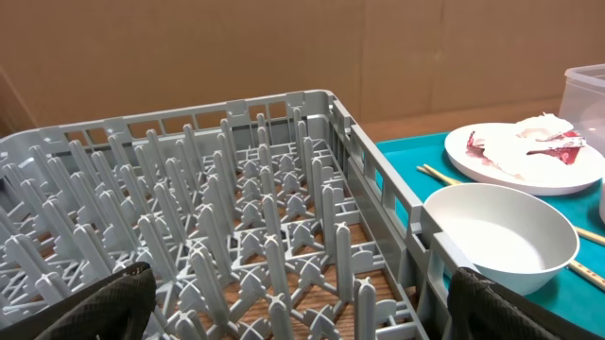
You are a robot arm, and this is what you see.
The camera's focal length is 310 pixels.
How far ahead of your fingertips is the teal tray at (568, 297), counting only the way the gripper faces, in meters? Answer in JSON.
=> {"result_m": 0.111}
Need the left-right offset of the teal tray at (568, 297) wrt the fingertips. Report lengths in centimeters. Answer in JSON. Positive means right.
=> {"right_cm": 22.2}
